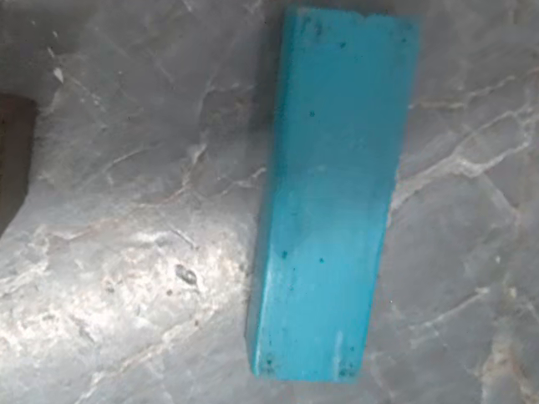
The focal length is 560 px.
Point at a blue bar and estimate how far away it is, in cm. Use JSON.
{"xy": [348, 62], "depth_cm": 12.9}
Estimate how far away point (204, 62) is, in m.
0.142
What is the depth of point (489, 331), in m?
0.165
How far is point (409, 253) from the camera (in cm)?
15.7
